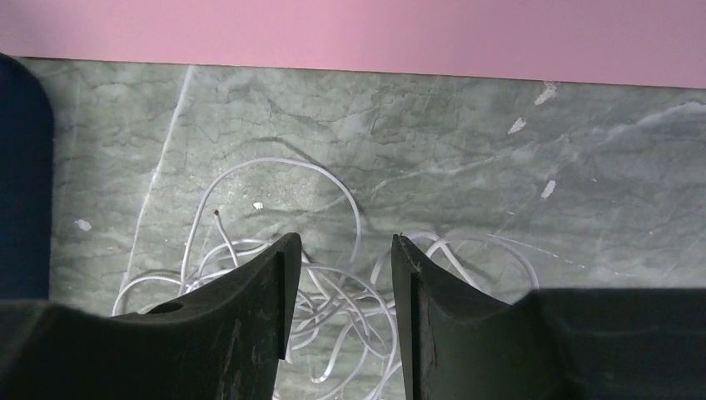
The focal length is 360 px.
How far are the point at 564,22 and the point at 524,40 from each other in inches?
0.54

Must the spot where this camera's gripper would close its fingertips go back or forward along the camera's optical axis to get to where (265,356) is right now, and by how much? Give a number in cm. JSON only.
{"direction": "back", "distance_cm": 5.6}

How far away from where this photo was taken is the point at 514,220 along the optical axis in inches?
6.29

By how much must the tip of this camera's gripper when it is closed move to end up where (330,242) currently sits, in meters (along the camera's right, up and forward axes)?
(-0.008, -0.002, 0.025)

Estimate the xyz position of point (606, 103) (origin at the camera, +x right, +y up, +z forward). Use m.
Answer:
(0.094, 0.036, 0.136)

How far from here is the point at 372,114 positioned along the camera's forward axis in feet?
0.483

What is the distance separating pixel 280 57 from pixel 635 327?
13.8 centimetres

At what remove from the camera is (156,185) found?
0.564 ft

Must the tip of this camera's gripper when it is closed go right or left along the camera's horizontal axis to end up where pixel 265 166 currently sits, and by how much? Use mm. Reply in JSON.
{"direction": "left", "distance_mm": 36}

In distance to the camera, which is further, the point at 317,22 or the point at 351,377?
the point at 351,377

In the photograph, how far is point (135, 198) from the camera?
0.578 ft

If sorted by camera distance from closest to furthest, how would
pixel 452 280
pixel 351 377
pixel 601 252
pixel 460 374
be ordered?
1. pixel 460 374
2. pixel 452 280
3. pixel 601 252
4. pixel 351 377

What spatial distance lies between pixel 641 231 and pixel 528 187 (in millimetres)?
55

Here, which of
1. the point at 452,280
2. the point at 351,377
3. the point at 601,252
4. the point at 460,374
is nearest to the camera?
the point at 460,374

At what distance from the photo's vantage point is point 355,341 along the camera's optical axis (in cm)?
19.9

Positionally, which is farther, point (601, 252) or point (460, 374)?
point (601, 252)

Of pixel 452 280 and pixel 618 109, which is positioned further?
pixel 618 109

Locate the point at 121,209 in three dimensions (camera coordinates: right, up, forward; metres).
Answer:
(-0.120, -0.006, 0.180)

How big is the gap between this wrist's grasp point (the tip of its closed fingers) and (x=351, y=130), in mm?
47

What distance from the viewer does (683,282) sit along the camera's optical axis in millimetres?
164

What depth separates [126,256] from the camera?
19.2cm

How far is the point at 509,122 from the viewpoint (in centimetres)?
14.3

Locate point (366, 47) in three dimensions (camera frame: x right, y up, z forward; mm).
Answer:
(3, 57, 135)

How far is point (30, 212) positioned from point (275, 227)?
0.387 feet

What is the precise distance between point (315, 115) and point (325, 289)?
8.9cm

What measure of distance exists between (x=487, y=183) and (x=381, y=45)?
0.234 feet

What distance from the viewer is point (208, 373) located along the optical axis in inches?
2.34
